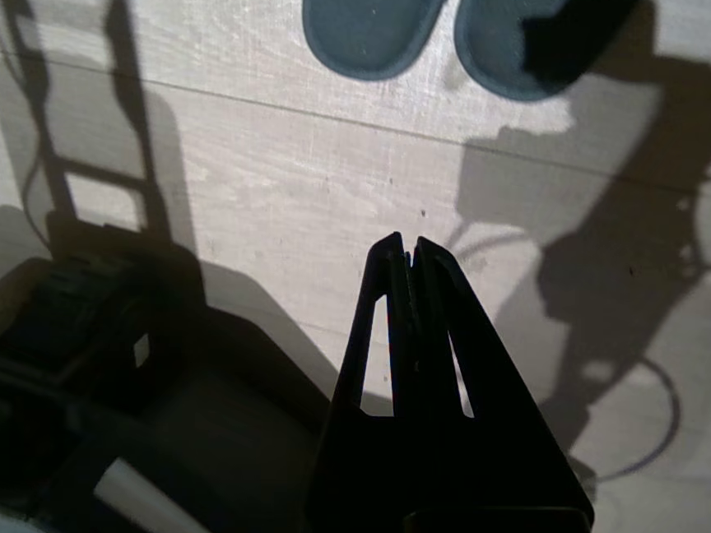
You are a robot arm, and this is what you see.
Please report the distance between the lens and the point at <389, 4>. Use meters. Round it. 0.30
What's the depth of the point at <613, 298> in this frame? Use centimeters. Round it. 38
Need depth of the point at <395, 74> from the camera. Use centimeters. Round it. 34
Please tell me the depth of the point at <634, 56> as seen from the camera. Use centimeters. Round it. 29
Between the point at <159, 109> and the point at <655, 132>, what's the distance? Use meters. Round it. 0.34
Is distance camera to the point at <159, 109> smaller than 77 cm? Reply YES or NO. YES
